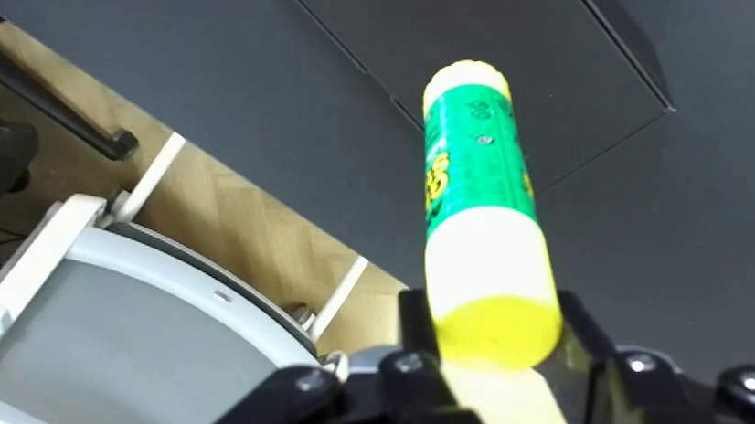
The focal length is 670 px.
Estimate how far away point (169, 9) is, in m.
0.413
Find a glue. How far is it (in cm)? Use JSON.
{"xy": [480, 165], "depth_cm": 18.3}
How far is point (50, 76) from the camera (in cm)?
133.4
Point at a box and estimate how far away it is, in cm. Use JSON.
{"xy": [501, 37], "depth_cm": 30.5}
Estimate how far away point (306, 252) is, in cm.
152.7
